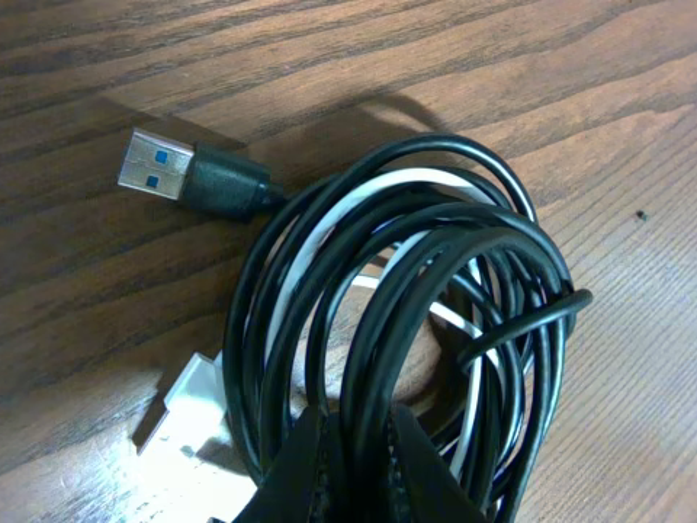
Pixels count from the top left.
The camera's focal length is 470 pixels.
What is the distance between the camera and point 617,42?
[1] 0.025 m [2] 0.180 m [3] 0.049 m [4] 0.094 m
[2]

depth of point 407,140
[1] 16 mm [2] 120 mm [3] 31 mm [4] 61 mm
[2]

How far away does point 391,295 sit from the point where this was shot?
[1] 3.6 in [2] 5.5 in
[1]

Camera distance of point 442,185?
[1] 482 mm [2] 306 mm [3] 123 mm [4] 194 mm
[3]

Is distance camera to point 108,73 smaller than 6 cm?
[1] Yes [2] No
[2]

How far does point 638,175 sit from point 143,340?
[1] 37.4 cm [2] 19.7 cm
[2]

